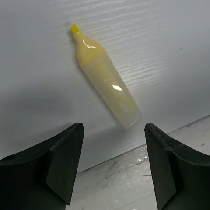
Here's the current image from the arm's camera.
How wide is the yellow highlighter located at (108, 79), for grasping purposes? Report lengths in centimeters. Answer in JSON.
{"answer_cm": 3}
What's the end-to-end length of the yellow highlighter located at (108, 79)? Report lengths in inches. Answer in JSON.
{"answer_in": 4}
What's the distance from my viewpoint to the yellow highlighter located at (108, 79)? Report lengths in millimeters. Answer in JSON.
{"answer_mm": 150}
